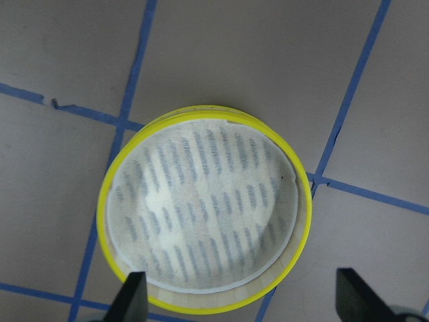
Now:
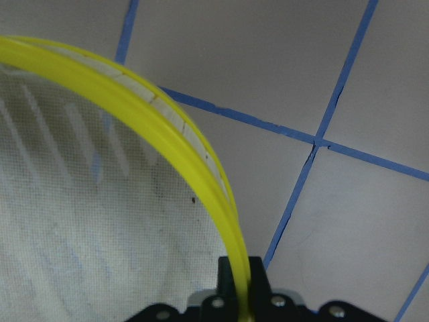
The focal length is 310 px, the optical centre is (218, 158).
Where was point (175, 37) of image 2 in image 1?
[178, 83]
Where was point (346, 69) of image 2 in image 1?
[343, 110]
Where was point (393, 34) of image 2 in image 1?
[388, 77]
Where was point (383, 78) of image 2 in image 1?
[379, 118]
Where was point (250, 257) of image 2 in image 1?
on the gripper
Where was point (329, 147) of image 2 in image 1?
[328, 185]
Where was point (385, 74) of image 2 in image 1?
[381, 114]
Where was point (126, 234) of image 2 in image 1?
hidden
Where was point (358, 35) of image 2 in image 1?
[354, 78]
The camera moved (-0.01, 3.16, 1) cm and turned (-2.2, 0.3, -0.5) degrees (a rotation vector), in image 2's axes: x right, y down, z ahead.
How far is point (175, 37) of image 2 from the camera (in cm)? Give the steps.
In image 1: (178, 83)
Lens distortion: small
With the camera's turn undone = (178, 83) rotated by (2.2, -0.3, 0.5) degrees = (177, 70)
Parallax in y = 70 - 37 = 33 px
Pixels from centre = 70 - 158 = -88 px
Depth = (focal length * move down - pixels from centre * move ahead) / parallax = (310 * 3.16 - (-88) * 1) / 33 = (979.6 - (-88)) / 33 = 1067.6 / 33 = 32.4 cm
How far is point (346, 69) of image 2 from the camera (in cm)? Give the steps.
In image 1: (343, 110)
Lens distortion: small
With the camera's turn undone = (343, 110) rotated by (2.2, -0.3, 0.5) degrees = (342, 99)
Parallax in y = 99 - 69 = 30 px
Pixels from centre = 99 - 158 = -59 px
Depth = (focal length * move down - pixels from centre * move ahead) / parallax = (310 * 3.16 - (-59) * 1) / 30 = (979.6 - (-59)) / 30 = 1038.6 / 30 = 34.6 cm
